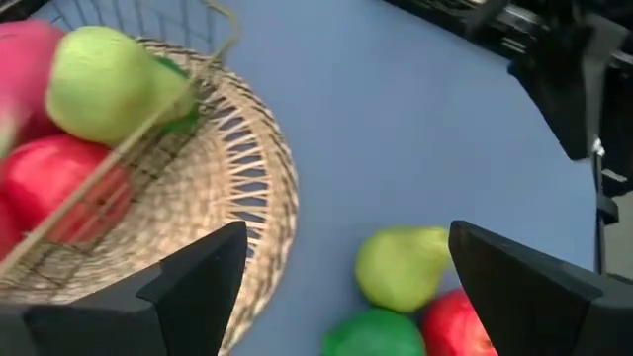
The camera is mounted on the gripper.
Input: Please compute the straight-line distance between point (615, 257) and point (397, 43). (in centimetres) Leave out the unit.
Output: 38.7
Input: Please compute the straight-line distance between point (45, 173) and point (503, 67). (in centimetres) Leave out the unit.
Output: 55.9
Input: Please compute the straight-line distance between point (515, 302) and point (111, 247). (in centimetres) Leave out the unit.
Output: 29.8
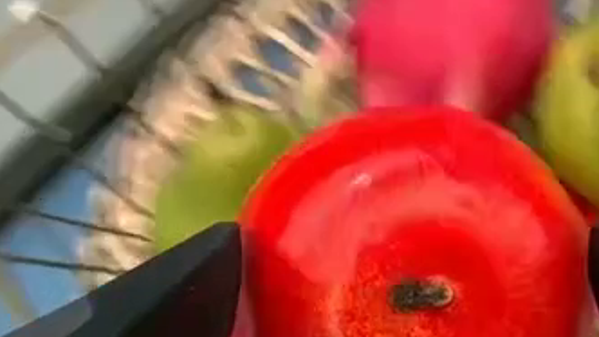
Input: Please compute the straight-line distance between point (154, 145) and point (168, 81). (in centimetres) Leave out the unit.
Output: 3.4
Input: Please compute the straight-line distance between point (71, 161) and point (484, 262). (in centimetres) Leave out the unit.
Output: 24.6
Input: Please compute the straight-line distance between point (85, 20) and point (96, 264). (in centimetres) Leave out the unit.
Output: 13.3
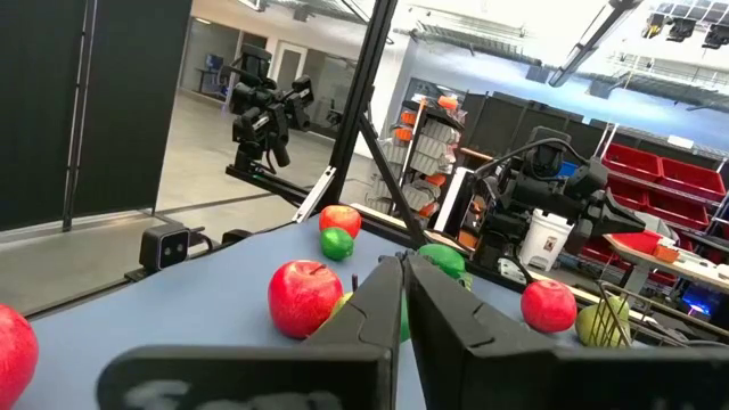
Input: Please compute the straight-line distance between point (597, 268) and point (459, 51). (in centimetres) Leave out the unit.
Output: 318.6
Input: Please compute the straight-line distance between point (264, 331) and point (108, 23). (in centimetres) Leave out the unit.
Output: 214.3
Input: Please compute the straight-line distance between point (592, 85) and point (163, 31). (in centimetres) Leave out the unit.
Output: 445.7
